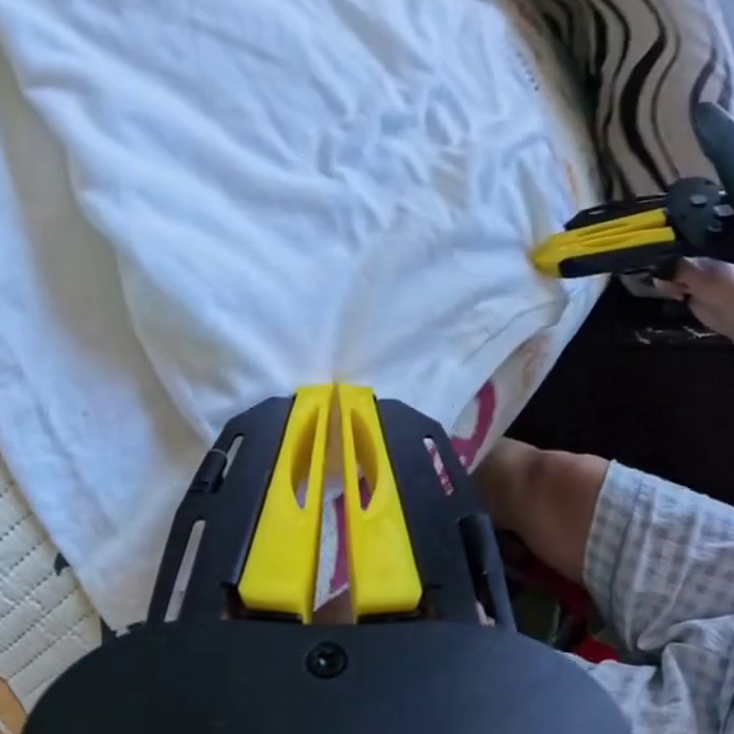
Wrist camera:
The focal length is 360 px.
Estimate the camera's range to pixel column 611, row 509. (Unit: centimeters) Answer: Approximately 30.5 centimeters.
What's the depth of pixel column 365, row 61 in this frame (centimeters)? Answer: Depth: 17.1 centimeters.
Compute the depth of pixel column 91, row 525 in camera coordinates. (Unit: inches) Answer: Somewhere near 4.4 inches.
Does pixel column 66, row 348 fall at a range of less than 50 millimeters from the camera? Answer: no
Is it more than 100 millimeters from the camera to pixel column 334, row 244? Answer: yes
